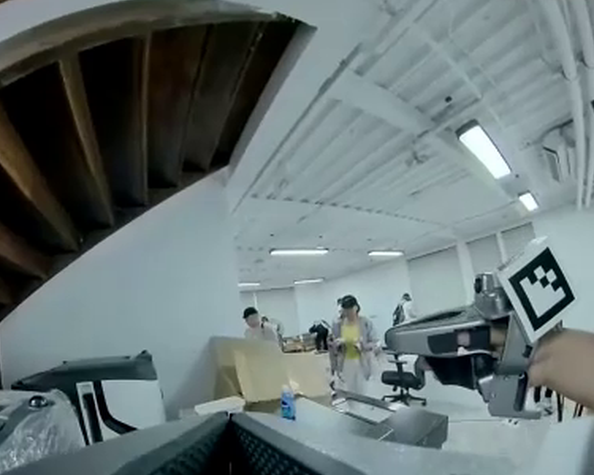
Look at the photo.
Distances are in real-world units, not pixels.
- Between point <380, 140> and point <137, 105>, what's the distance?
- 197.1 centimeters
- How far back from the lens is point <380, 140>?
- 219.5 centimeters
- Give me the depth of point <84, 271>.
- 108.9 centimeters
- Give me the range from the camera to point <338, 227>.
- 411.0 centimeters
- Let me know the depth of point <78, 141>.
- 62.0 centimeters
